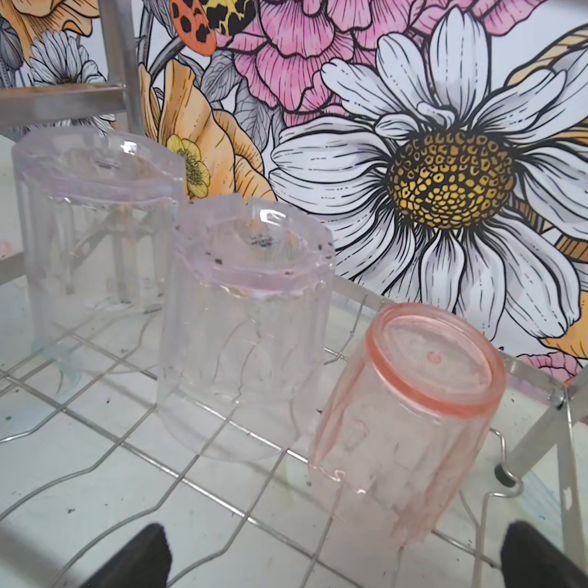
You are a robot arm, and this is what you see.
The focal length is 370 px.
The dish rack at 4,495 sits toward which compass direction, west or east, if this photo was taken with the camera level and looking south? east
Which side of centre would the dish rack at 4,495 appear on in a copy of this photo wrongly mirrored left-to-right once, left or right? right
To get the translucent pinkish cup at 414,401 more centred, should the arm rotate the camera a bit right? yes
